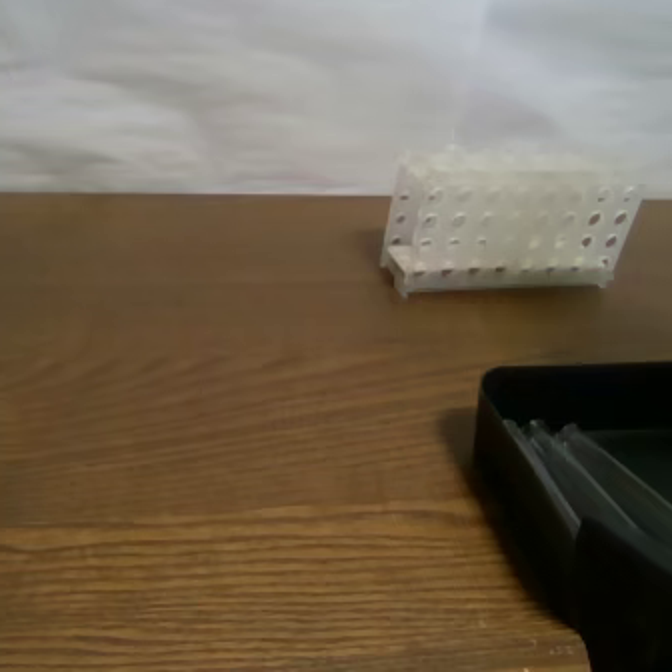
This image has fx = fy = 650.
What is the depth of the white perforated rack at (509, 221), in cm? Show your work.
Real size: about 17.8 cm
Edge pixels: (388, 224), (636, 211)
Size in the image = sqrt((636 - 388)^2 + (224 - 211)^2) = 248 px
Depth = focal length * real size / size in the image = 650 * 17.8 / 248 = 46.7 cm
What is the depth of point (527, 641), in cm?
25.8
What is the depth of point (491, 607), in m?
0.271
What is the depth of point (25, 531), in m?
0.288
